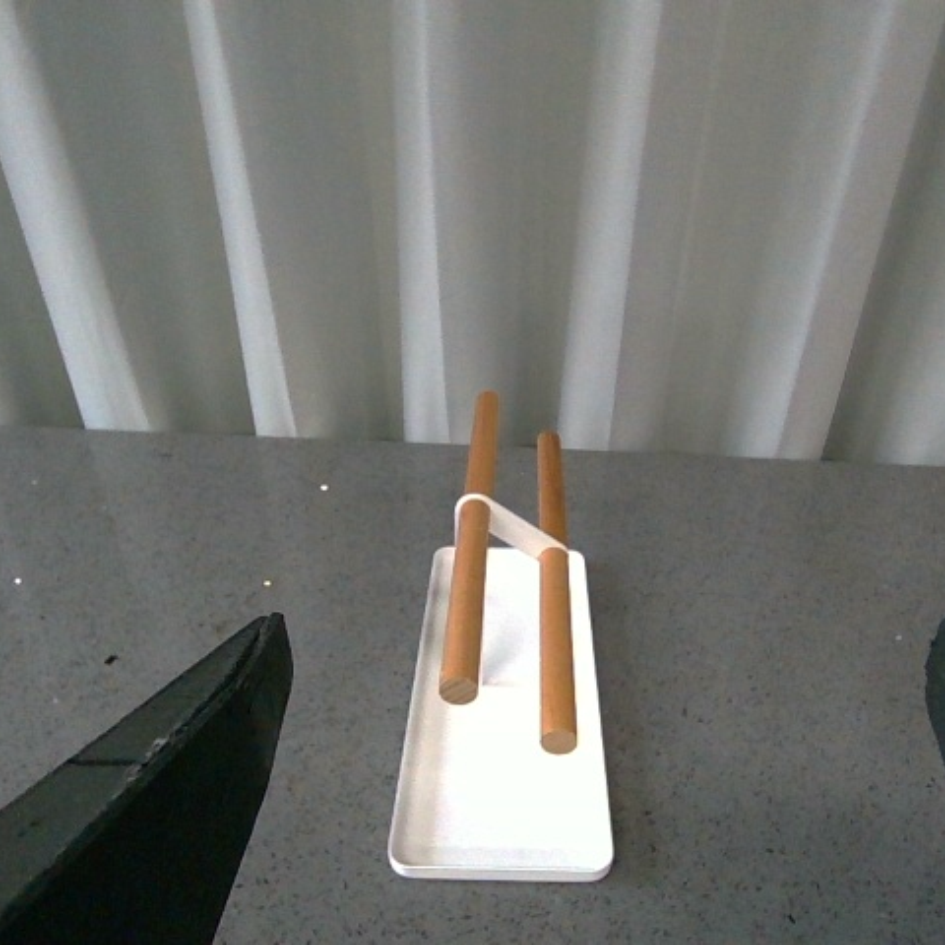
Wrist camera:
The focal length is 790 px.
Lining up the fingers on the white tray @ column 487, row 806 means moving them 30 millimetres to the left and 266 millimetres down.
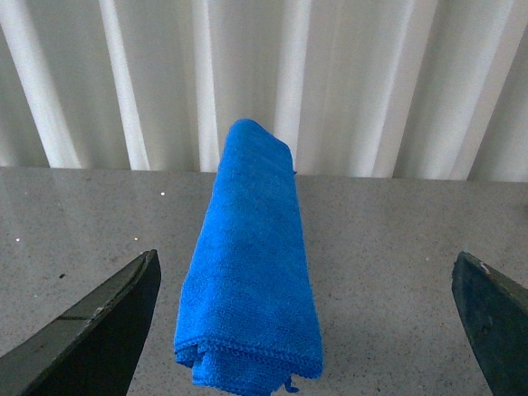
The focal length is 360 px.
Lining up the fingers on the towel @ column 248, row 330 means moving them 23 millimetres to the left and 130 millimetres down.
